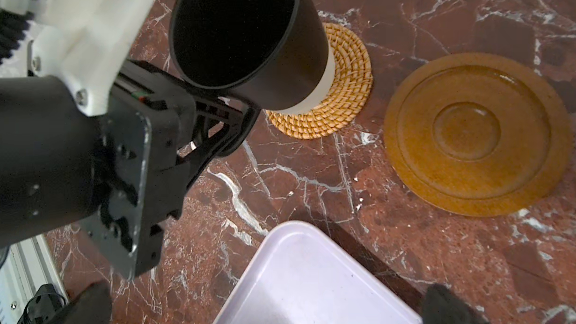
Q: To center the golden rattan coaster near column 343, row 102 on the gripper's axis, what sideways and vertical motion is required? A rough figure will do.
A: Move 3 inches to the right and 1 inch down.
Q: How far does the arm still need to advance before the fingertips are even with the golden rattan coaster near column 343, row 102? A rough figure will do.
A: Something like 7 inches.
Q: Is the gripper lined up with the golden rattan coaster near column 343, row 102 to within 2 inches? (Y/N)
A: N.
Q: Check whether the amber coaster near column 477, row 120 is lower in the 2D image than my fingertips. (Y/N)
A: N.
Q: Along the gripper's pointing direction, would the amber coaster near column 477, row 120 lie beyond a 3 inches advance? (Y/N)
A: Y.
